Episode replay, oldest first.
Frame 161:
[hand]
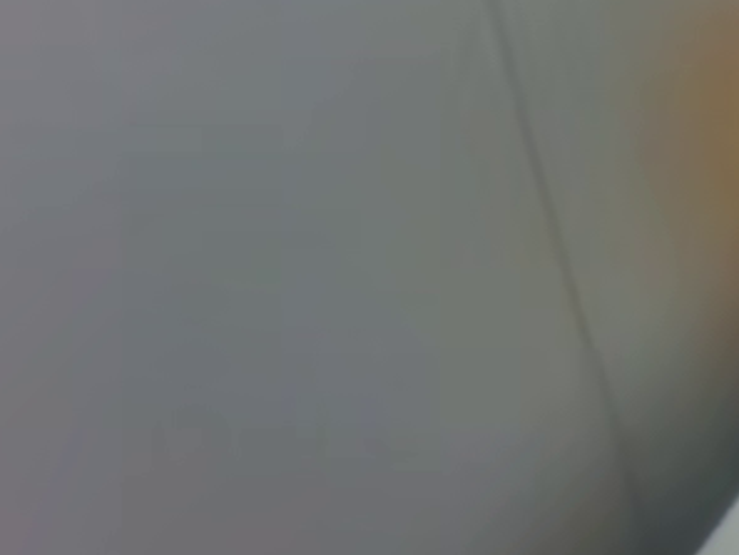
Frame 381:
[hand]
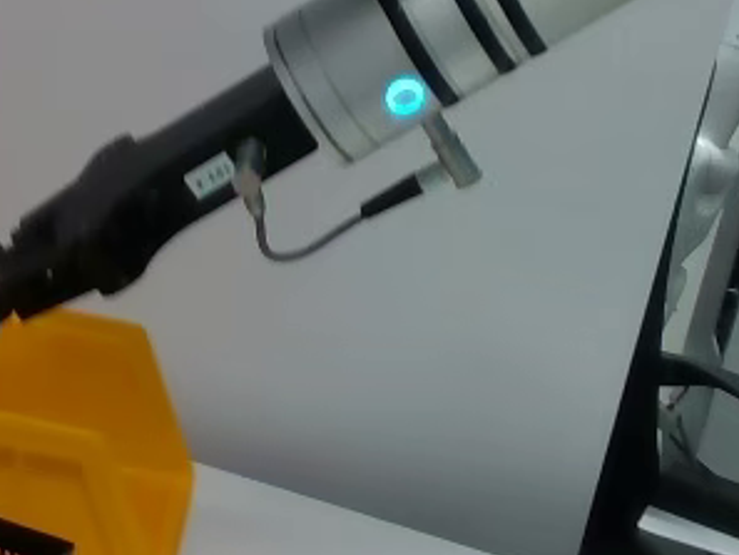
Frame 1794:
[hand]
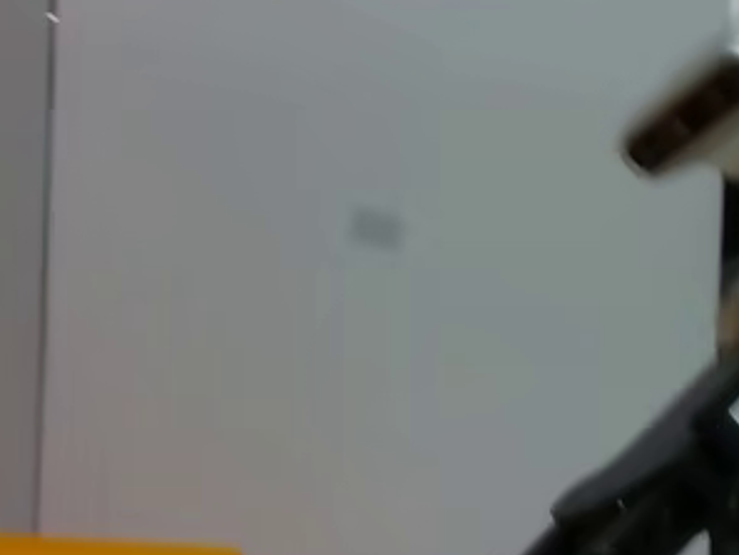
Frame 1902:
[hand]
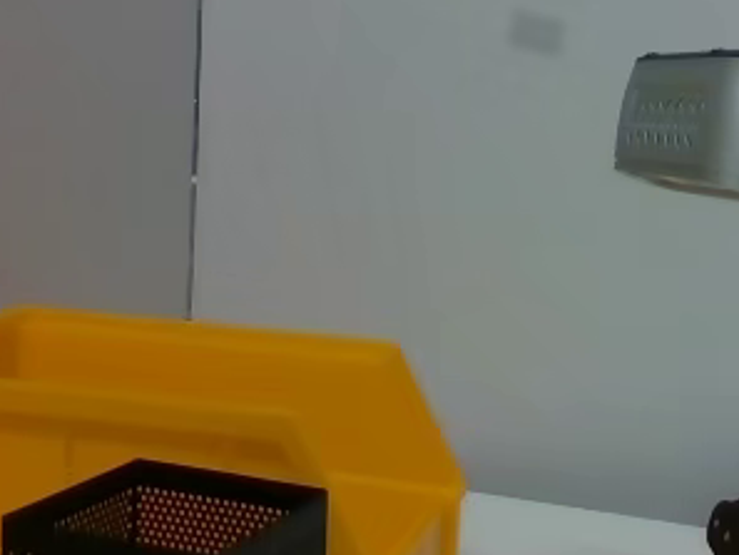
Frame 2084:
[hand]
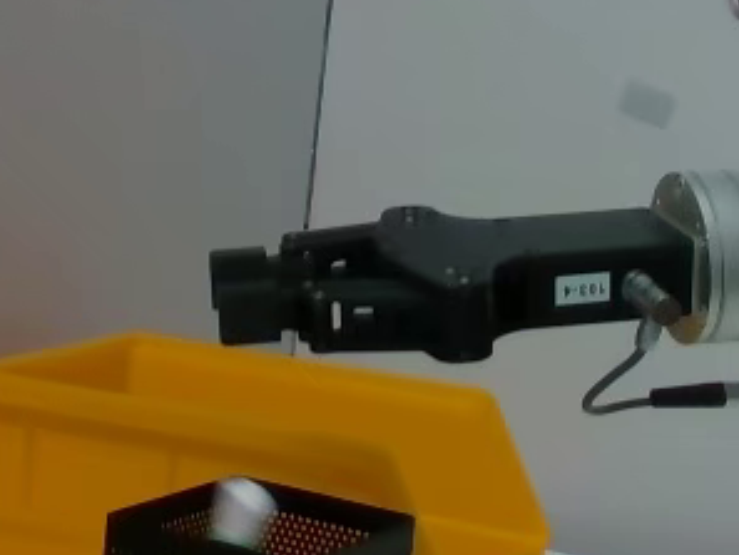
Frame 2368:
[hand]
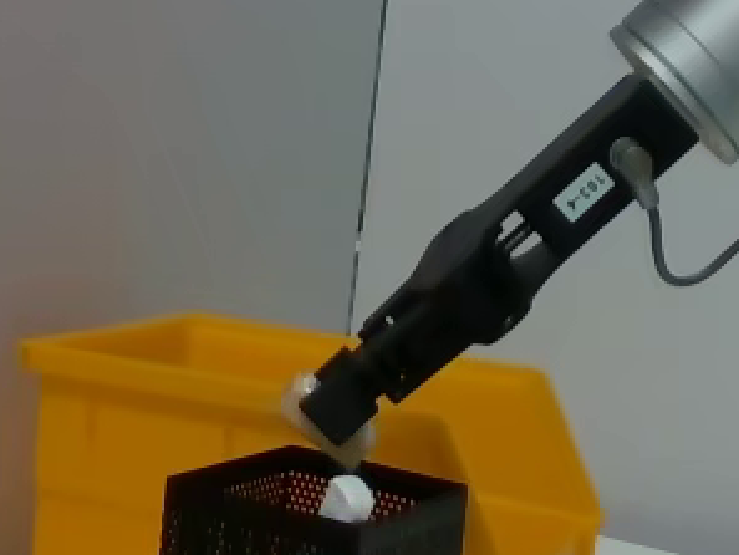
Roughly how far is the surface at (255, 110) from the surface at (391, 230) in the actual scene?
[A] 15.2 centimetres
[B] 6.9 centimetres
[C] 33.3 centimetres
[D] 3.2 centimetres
A
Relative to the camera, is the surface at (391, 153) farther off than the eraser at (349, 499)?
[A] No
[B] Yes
B
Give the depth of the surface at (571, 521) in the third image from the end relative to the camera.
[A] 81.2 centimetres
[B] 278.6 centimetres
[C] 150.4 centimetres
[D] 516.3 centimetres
A
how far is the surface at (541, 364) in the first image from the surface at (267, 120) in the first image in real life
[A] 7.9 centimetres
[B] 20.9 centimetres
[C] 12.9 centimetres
C
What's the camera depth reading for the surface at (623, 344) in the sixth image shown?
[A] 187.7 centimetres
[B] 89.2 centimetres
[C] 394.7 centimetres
B
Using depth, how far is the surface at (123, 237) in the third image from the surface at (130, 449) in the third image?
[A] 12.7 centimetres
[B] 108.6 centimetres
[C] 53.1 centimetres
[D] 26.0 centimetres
A
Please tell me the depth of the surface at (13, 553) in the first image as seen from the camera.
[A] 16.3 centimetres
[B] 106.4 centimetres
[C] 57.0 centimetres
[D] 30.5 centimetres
D
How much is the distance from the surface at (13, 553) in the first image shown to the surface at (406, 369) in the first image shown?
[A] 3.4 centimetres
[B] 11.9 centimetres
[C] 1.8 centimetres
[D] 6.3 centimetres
B
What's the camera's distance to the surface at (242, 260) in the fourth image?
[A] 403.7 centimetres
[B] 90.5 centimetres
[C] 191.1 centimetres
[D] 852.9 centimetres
B
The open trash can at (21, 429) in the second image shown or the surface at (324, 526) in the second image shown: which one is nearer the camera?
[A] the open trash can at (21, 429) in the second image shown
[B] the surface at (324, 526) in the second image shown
A
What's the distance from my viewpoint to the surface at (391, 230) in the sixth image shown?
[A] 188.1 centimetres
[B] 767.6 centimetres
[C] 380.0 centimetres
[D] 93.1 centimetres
D
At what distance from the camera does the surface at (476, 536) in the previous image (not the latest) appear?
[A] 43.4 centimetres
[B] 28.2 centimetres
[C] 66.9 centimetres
C
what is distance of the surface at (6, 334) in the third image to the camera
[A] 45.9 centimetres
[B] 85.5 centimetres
B
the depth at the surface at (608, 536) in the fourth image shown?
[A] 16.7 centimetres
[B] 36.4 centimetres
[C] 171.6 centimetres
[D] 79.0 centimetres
D
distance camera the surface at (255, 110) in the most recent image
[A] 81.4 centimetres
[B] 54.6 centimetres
A
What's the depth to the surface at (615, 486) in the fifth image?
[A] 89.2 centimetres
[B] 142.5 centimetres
A
